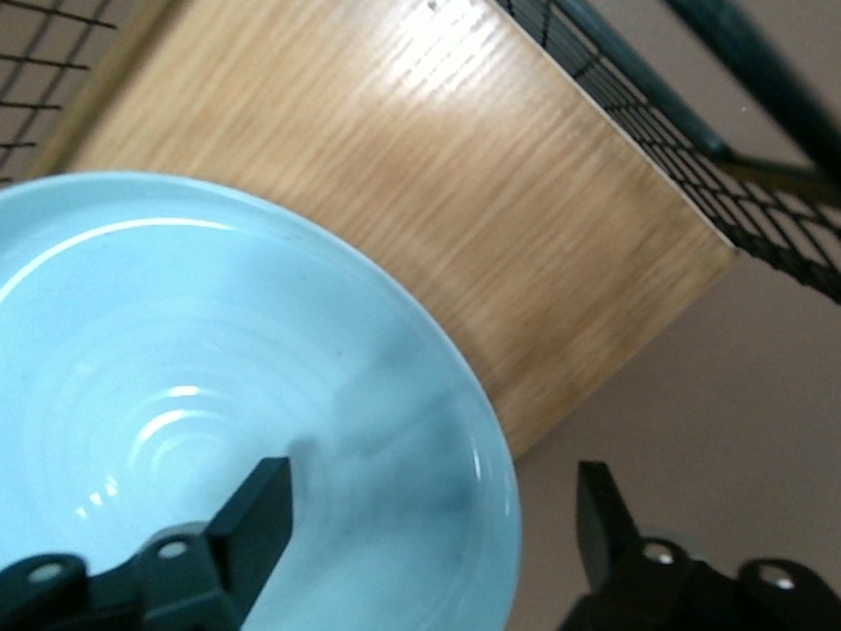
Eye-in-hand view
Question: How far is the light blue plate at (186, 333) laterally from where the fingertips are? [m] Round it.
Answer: left: 0.07

